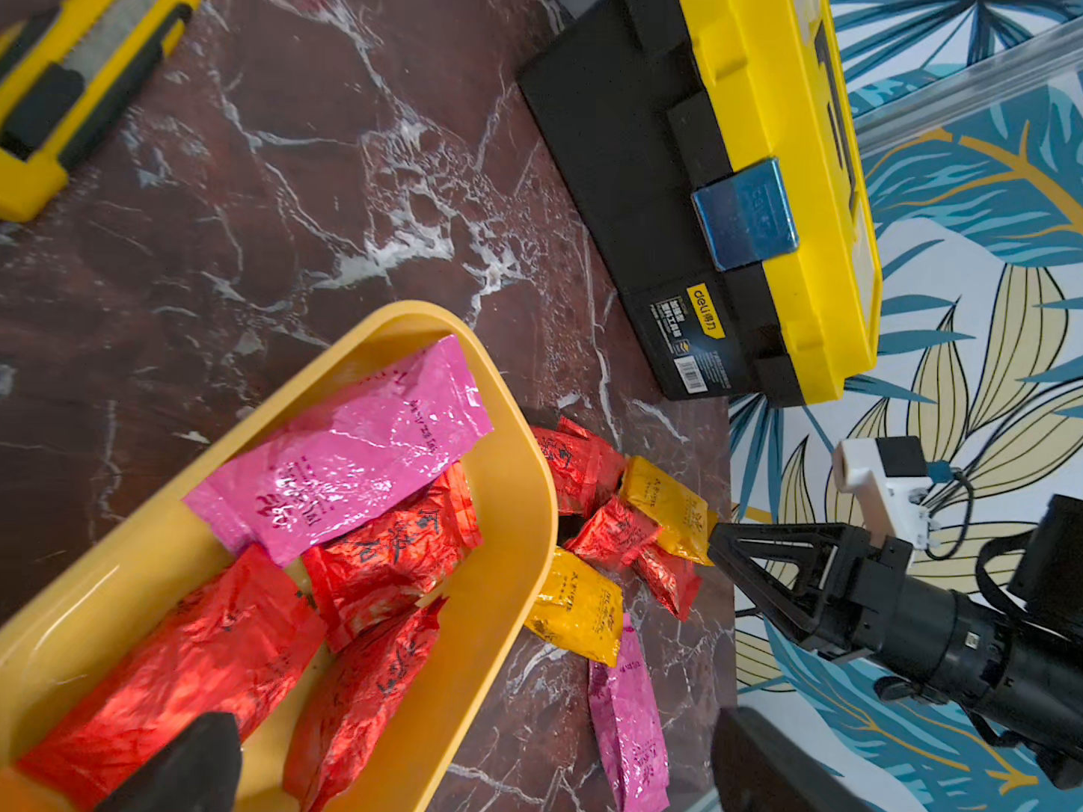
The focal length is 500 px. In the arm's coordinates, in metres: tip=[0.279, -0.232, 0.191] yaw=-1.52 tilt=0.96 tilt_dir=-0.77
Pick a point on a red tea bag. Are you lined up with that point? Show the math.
Red tea bag: pixel (224, 657)
Where the gripper would land if it went straight down: (203, 616)
Error right in the picture ≈ 0.007 m
Error up in the picture ≈ -0.016 m
Picture right, in the arm's axes = (cos(yaw), sin(yaw)) = (cos(-1.52), sin(-1.52)) = (0.051, -0.999)
Picture up, in the arm's axes = (-sin(yaw), cos(yaw)) = (0.999, 0.051)
Move = error right · picture right + error up · picture up = 0.007 · (0.051, -0.999) + (-0.016) · (0.999, 0.051) = (-0.016, -0.008) m
Goal = tip + move = (0.279, -0.232) + (-0.016, -0.008) = (0.263, -0.240) m
Length of the move = √((-0.016)² + (-0.008)²) = 0.018 m
Lined up (within 0.02 m)? 0.018 < 0.02, so yes
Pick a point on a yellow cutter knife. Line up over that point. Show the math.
Yellow cutter knife: pixel (50, 84)
Where the gripper would land if it went straight down: (203, 616)
Error right in the picture ≈ -0.060 m
Error up in the picture ≈ 0.182 m
Picture right, in the arm's axes = (cos(yaw), sin(yaw)) = (cos(-1.52), sin(-1.52)) = (0.051, -0.999)
Picture up, in the arm's axes = (-sin(yaw), cos(yaw)) = (0.999, 0.051)
Move = error right · picture right + error up · picture up = -0.060 · (0.051, -0.999) + 0.182 · (0.999, 0.051) = (0.179, 0.069) m
Goal = tip + move = (0.279, -0.232) + (0.179, 0.069) = (0.458, -0.163) m
Length of the move = √(0.179² + 0.069²) = 0.192 m
Lined up already (within 0.02 m)? 0.192 ≥ 0.02, so no
